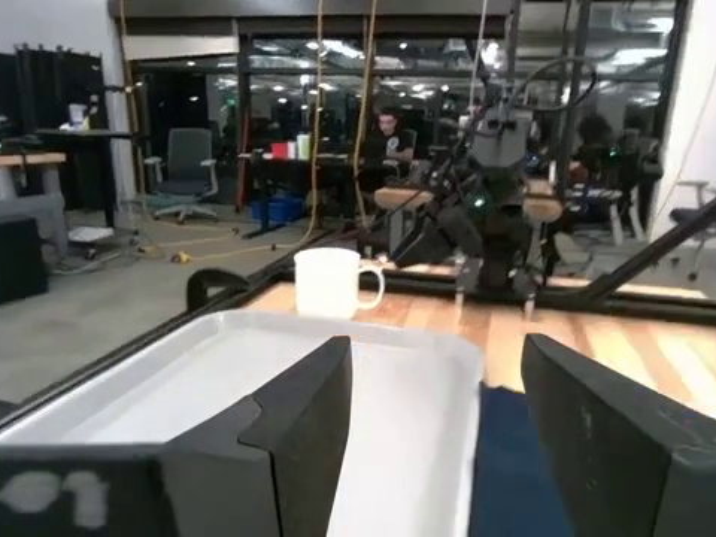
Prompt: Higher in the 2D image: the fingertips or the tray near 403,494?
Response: the fingertips

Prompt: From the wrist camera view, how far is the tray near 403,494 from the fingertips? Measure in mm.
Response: roughly 282 millimetres

